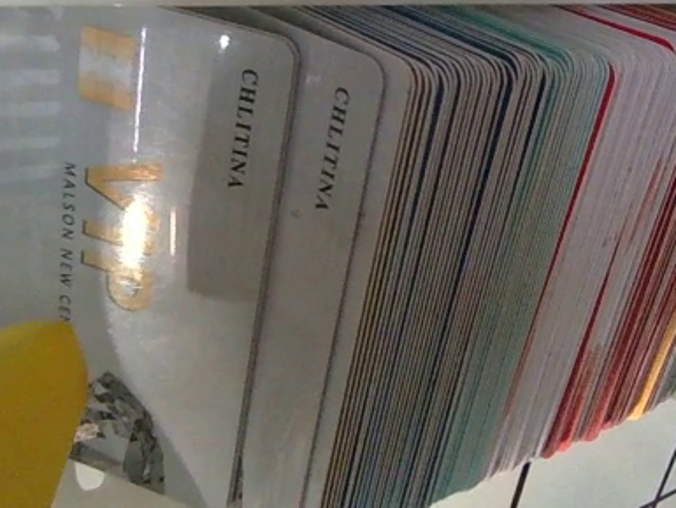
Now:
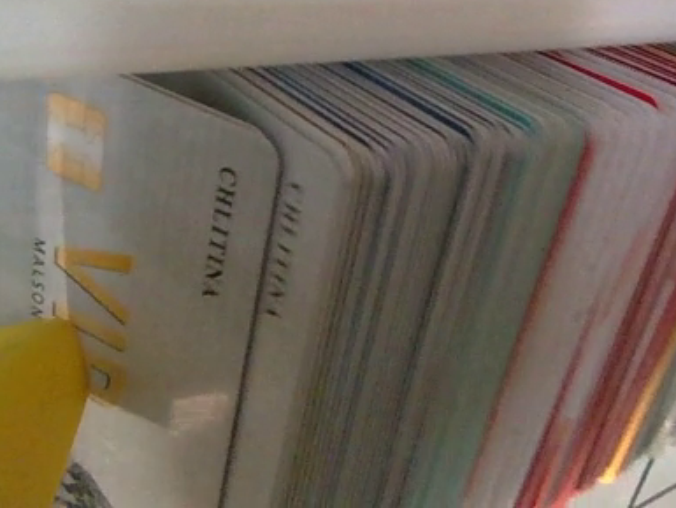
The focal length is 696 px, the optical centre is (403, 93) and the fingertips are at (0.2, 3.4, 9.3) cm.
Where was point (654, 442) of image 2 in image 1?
out of view
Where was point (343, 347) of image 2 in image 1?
[398, 241]
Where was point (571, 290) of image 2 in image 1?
[600, 215]
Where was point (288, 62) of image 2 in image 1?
[334, 2]
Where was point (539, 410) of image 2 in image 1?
[573, 333]
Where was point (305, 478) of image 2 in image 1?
[366, 367]
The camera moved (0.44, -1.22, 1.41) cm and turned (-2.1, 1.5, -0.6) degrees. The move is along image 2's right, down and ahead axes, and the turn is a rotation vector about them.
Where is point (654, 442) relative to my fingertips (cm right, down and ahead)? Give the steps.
Match in image 1: out of view, so can't triangulate
Estimated depth ≈ 13.9 cm
Right of the camera = (x - centre x) · depth / focal length = (654 - 403) · 13.9 / 696 = 5.0 cm
Down from the camera = (y - centre y) · depth / focal length = (442 - 93) · 13.9 / 696 = 7.0 cm
Offset = (right, down, depth) - fingertips = (5.0, 7.0, 13.9) - (0.2, 3.4, 9.3) = (4.8, 3.6, 4.6) cm
Between the fingers? no
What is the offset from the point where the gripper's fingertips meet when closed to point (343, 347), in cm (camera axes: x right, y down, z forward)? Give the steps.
Match in image 1: (398, 241)
Lens distortion: small
Corrected for the turn = (398, 241) rotated by (2.1, -1.5, 0.6) degrees = (378, 214)
Shift in y = 214 - 347 = -133 px
Pixels from centre = 214 - 93 = 121 px
Depth = (focal length · move down - pixels from centre · move ahead) / shift = (696 · (-1.22) - 121 · 1.41) / (-133) = (-849.12 - 170.61) / (-133) = -1019.73 / (-133) = 7.7 cm
Right of the camera = (x - centre x) · depth / focal length = (343 - 403) · 7.7 / 696 = -0.7 cm
Down from the camera = (y - centre y) · depth / focal length = (347 - 93) · 7.7 / 696 = 2.8 cm
Offset = (right, down, depth) - fingertips = (-0.7, 2.8, 7.7) - (0.2, 3.4, 9.3) = (-0.9, -0.6, -1.6) cm
Between the fingers? maybe
